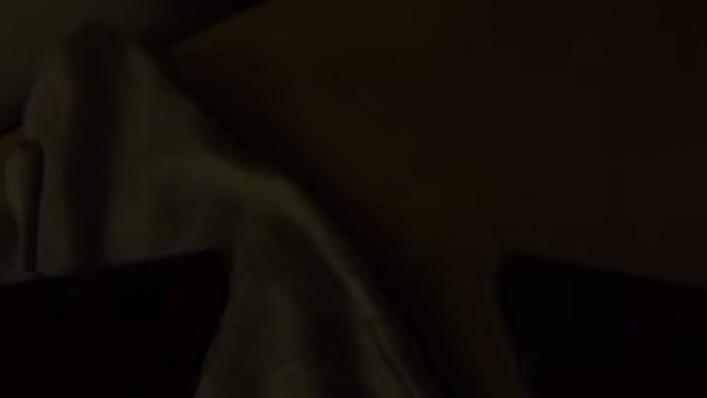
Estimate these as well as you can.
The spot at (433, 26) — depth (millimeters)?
It's 176 mm away.
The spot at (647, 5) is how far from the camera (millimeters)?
Close to 155 mm.
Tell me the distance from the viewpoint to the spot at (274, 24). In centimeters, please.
It's roughly 19.6 cm from the lens.
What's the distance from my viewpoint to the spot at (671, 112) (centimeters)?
Around 14.8 cm.
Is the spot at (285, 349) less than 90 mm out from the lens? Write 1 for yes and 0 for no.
0
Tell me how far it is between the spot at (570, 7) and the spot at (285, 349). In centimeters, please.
That's roughly 14.6 cm.
